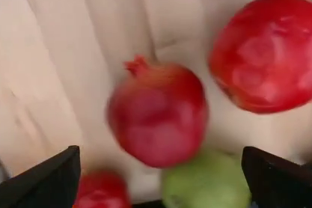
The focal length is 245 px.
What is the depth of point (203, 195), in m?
0.186
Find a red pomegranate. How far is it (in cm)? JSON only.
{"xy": [158, 113], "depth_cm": 15.0}
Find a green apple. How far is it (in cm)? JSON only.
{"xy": [206, 193], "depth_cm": 18.6}
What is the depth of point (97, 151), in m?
0.240
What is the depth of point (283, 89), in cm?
15.0
